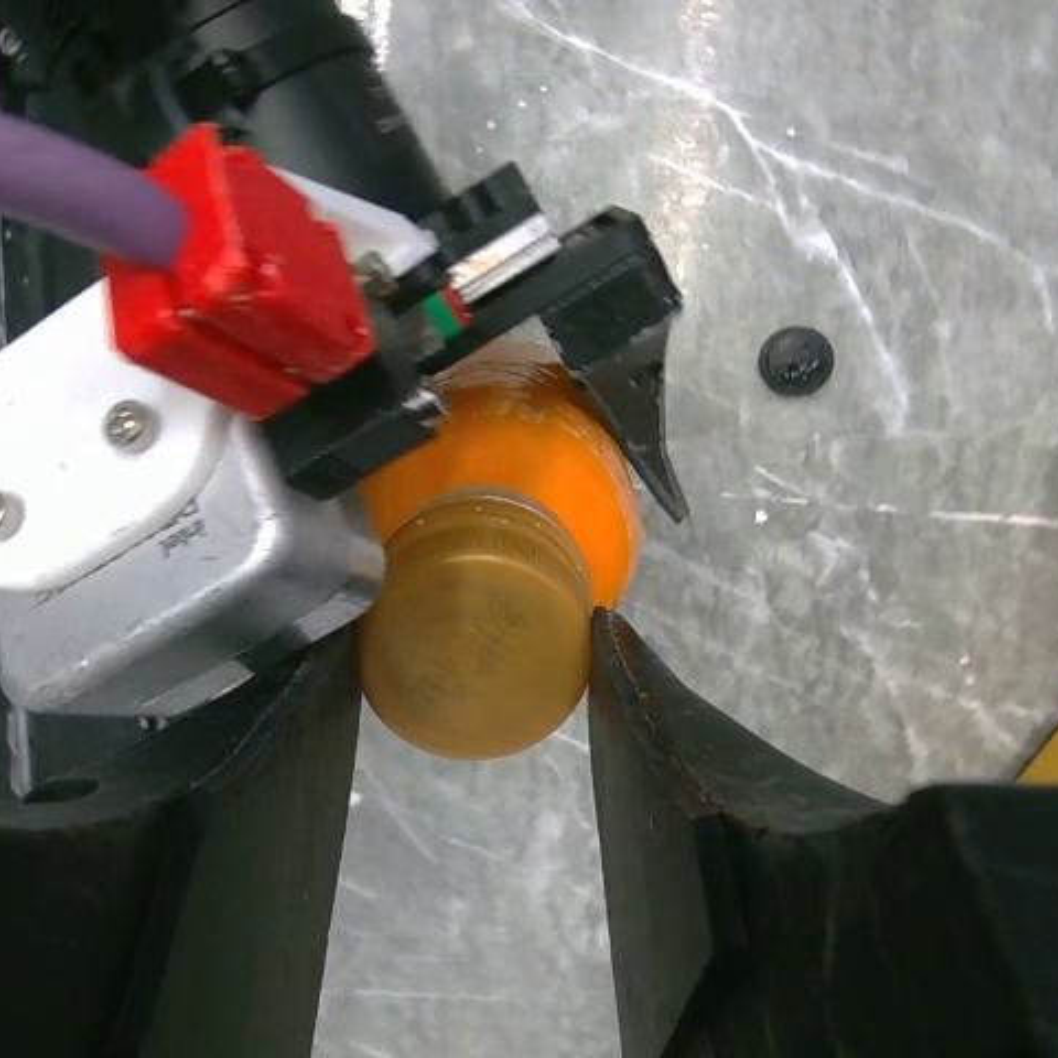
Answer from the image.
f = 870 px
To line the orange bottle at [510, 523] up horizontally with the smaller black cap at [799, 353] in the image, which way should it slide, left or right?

Right

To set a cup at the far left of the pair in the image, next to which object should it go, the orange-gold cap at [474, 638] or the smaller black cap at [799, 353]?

The orange-gold cap

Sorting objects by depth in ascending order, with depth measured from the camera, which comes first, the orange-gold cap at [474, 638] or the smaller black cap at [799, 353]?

The orange-gold cap

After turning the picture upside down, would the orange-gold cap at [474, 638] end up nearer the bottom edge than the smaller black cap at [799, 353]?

No

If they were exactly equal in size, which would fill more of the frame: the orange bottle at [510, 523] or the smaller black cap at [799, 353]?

The orange bottle

